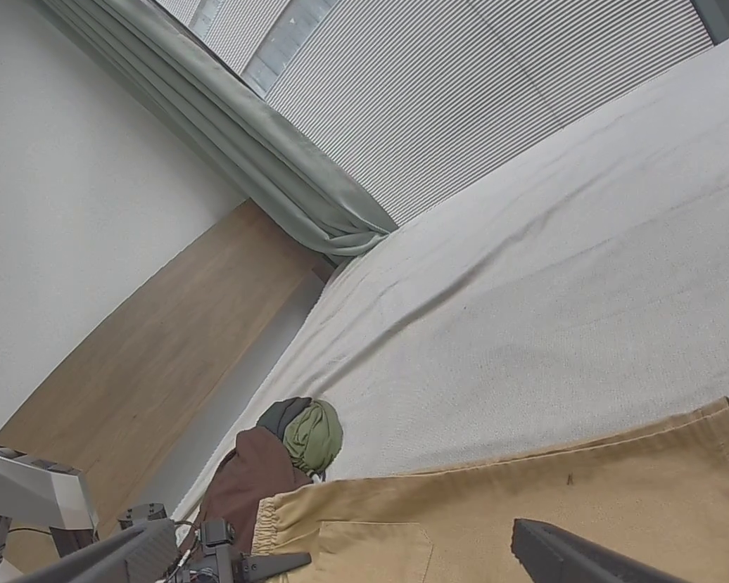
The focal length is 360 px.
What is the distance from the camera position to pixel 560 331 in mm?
387

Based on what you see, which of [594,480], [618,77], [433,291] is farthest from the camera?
[618,77]

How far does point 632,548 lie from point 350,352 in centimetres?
62.5

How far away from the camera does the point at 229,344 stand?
1131 mm

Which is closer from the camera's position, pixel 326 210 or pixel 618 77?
pixel 618 77

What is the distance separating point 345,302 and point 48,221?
996 millimetres

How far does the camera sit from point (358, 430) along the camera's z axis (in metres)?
0.524

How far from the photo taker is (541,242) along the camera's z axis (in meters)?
0.564

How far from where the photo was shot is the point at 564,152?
0.795 meters

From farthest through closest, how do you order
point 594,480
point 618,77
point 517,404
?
point 618,77, point 517,404, point 594,480

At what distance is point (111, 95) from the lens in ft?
4.076

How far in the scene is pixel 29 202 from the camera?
0.898m

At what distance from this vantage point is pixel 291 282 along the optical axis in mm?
1399

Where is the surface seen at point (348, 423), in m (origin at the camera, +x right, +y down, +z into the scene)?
(-0.024, 0.213, 0.562)

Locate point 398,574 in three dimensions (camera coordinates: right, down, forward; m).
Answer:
(0.035, 0.253, 0.269)

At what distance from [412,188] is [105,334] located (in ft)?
3.762

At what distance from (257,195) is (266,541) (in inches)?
49.84

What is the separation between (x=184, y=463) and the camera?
0.888 metres

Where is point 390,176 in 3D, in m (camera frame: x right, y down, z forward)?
(0.101, -0.432, 1.363)

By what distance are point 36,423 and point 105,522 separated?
0.316 meters

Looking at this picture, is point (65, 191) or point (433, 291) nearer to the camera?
point (433, 291)

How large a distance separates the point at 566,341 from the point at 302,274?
46.44 inches

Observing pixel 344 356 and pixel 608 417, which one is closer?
pixel 608 417
